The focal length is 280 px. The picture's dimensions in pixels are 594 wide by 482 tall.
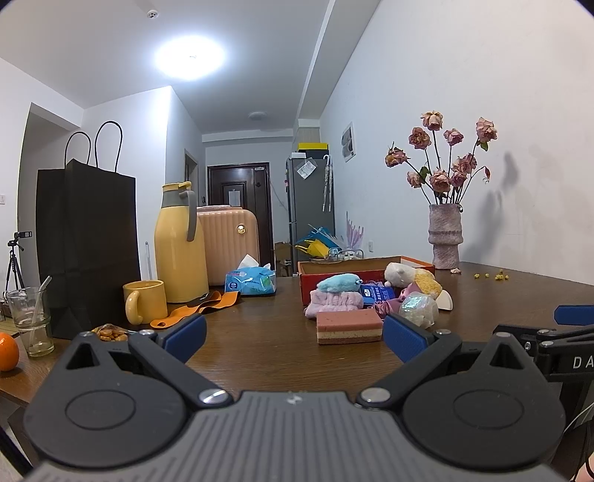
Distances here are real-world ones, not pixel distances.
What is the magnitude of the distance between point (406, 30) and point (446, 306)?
1619 mm

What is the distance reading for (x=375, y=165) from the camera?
6.711 feet

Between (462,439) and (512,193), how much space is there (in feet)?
3.45

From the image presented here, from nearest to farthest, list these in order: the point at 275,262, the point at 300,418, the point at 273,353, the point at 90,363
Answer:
1. the point at 300,418
2. the point at 90,363
3. the point at 273,353
4. the point at 275,262

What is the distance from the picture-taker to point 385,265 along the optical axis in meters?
0.82

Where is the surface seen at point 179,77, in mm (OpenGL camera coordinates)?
(-1348, 1967, -2556)

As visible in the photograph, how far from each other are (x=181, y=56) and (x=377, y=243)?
8.680 feet

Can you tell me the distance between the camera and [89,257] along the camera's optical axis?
397mm

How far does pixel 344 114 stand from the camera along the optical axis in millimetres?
2680

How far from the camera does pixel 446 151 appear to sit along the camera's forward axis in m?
1.12

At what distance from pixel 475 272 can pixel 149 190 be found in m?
3.06

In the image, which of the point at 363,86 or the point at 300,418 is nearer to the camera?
the point at 300,418

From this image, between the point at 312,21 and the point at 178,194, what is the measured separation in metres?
2.24

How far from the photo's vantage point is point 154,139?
2717 mm

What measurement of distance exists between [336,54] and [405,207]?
171.9 centimetres

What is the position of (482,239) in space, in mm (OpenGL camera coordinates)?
(763, 32, -950)

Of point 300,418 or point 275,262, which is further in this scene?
point 275,262

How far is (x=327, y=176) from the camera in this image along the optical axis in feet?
11.27

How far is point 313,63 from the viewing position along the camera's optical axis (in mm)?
2416

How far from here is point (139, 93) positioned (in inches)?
104.21

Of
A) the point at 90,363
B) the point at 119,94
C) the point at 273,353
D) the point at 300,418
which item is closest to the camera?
the point at 300,418

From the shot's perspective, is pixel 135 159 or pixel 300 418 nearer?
pixel 300 418

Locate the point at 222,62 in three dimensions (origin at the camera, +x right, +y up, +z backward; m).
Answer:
(-0.788, 1.987, -2.427)
